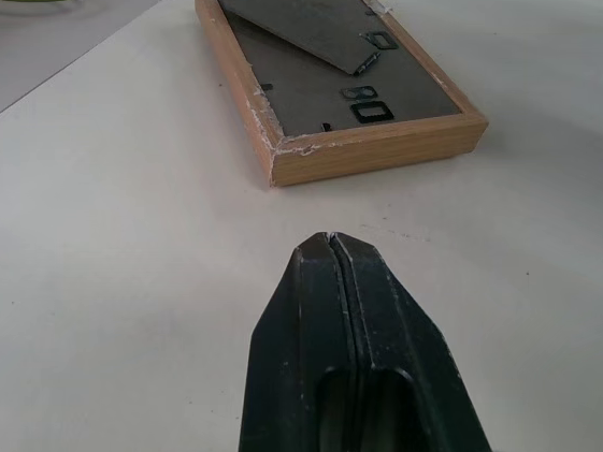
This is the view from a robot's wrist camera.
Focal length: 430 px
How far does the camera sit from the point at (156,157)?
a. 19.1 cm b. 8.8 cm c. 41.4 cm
a
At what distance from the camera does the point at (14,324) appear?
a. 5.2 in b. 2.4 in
a
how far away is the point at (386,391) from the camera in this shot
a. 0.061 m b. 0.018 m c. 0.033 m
a
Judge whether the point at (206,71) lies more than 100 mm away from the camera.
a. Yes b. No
a
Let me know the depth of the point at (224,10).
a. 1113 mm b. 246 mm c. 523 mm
b
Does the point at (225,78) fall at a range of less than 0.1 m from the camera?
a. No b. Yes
a
